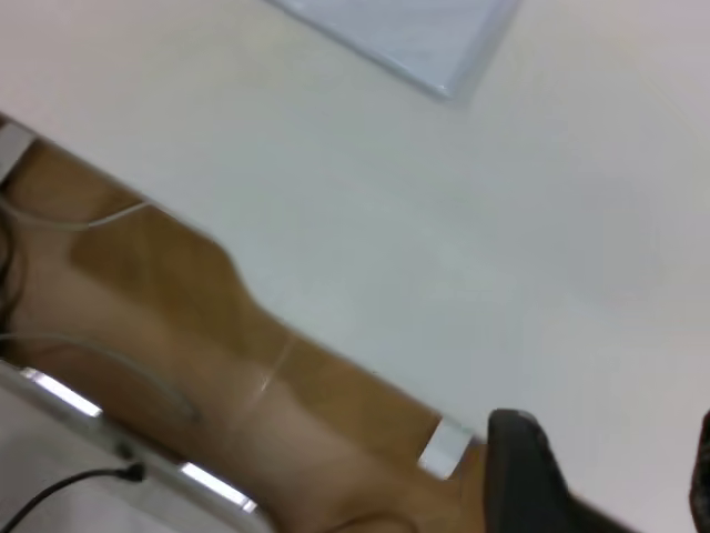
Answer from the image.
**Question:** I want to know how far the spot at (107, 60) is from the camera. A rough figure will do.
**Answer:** 0.49 m.

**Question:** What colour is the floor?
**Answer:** Brown

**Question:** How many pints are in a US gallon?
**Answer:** Eight pints

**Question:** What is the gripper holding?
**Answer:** The gripper doesn't appear to be holding anything.

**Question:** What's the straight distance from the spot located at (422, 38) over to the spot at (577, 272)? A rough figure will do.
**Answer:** 0.20 m.

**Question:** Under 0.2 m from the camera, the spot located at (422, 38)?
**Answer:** No.

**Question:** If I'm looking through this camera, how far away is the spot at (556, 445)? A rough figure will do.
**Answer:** 0.43 m.

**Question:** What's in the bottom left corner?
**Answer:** It's a pale panel with a metallic-looking edge and a black cable over it.

